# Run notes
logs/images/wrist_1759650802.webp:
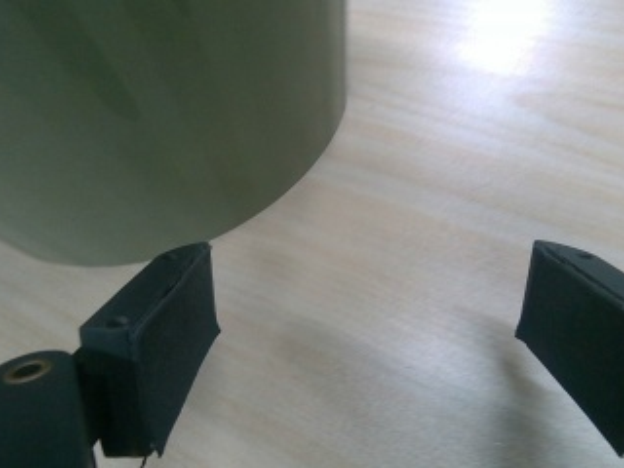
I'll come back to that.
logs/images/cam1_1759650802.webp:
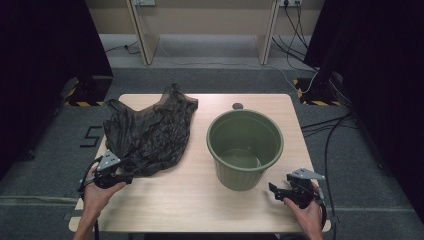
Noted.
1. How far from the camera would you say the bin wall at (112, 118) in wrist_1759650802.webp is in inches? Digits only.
3.8
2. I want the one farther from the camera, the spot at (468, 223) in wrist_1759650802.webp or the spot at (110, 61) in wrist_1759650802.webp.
spot at (468, 223) in wrist_1759650802.webp
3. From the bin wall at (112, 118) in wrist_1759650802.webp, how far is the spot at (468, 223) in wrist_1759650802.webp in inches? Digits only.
4.2
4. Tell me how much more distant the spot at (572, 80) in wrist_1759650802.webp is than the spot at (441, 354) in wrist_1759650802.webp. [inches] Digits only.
1.8
